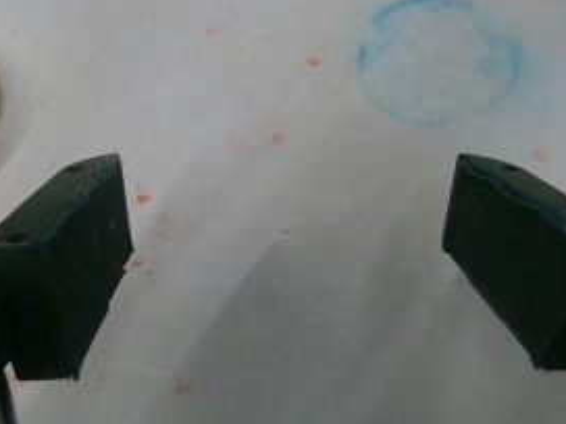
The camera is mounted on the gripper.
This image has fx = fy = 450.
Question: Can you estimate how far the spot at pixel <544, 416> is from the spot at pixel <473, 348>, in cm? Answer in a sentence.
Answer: The straight-line distance between the spot at pixel <473, 348> and the spot at pixel <544, 416> is 1.9 cm.

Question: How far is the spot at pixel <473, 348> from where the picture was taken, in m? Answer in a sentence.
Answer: From where the picture was taken, the spot at pixel <473, 348> is about 0.106 m away.

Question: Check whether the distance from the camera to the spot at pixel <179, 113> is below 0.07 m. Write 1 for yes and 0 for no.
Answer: 0

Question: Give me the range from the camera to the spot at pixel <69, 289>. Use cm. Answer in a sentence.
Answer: The estimated depth of the spot at pixel <69, 289> from the camera is 7.7 cm.

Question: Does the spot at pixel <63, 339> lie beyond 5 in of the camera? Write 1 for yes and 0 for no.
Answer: 0

